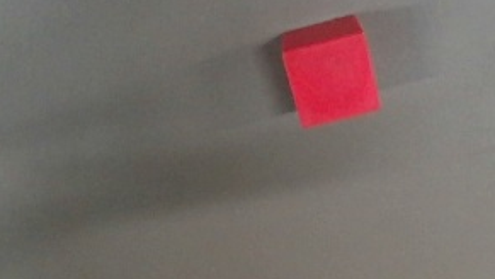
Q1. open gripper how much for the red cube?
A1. About 35 mm, judging by the image.

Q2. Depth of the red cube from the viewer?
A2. The camera is 277 mm from the red cube.

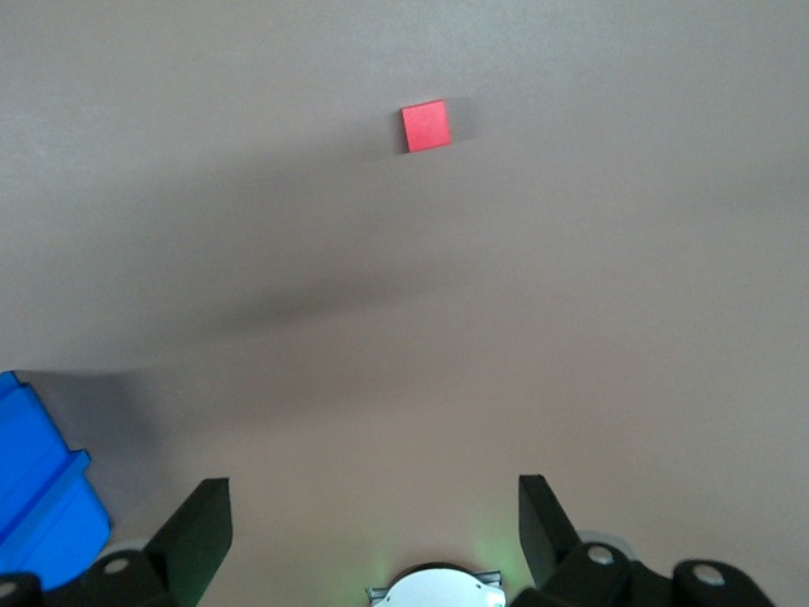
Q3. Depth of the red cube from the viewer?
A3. The camera is 404 mm from the red cube.

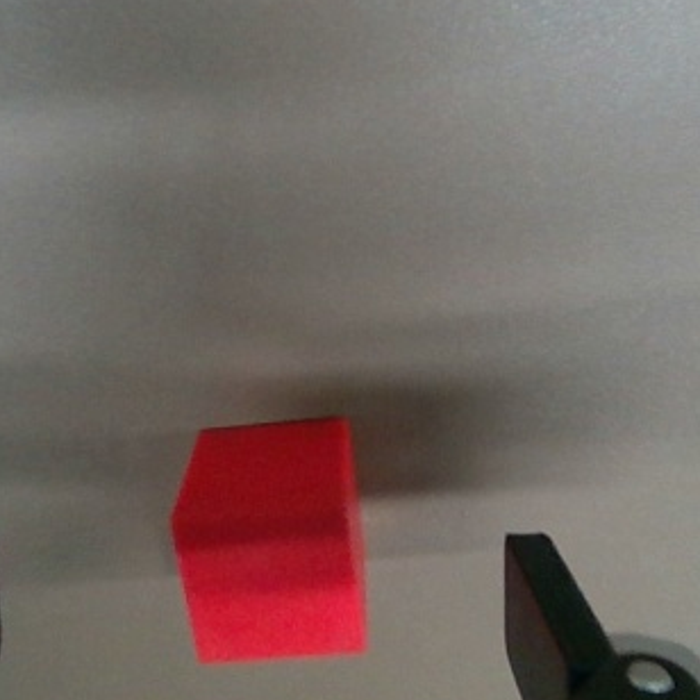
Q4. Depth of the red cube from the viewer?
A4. The camera is 175 mm from the red cube.

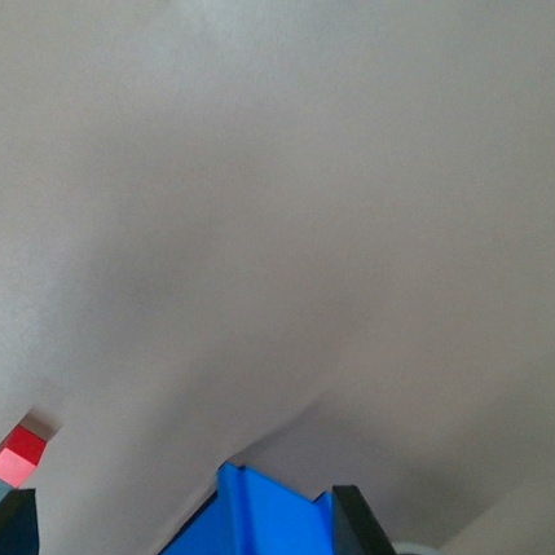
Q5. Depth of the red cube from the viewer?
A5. The camera is 459 mm from the red cube.

